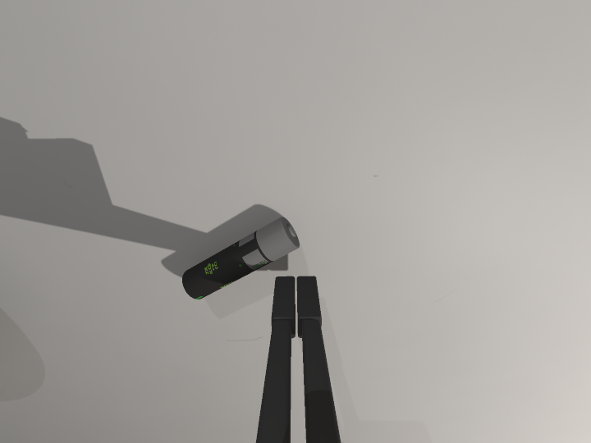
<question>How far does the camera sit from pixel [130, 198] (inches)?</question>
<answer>5.2 inches</answer>
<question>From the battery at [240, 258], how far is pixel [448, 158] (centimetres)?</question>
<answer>11.3 centimetres</answer>
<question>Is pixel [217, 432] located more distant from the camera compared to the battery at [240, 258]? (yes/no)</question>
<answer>yes</answer>
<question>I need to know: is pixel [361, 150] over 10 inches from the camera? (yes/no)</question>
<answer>no</answer>
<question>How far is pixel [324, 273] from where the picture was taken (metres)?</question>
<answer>0.151 metres</answer>
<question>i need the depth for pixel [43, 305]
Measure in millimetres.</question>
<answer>164 millimetres</answer>
